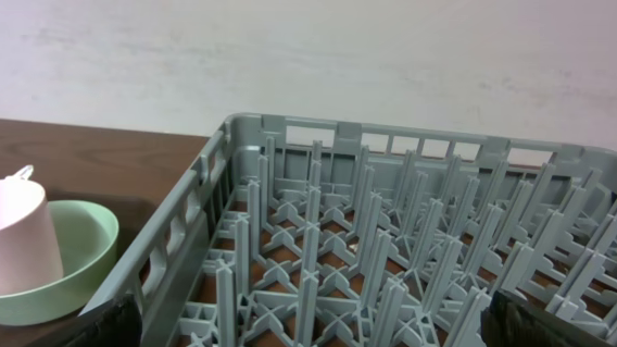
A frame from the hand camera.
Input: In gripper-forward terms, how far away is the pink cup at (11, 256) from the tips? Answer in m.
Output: About 0.126m along the axis.
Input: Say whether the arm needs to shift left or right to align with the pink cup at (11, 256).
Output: Left, judging by the image.
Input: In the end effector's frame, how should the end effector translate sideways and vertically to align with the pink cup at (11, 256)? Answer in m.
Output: It's 0.202m to the left and 0.066m down in the gripper's frame.
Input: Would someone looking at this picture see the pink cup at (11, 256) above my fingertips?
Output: Yes.
